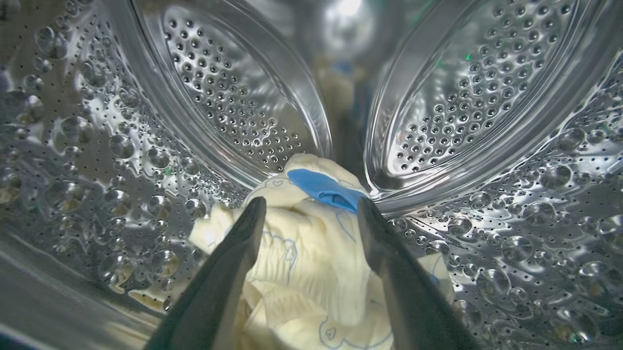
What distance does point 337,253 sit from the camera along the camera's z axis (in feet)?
0.531

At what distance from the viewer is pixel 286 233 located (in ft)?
0.552

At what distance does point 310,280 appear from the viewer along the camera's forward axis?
6.32 inches

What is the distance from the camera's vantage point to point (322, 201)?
0.183 m

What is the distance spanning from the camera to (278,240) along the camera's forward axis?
0.166 meters

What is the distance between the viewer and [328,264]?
0.162 metres
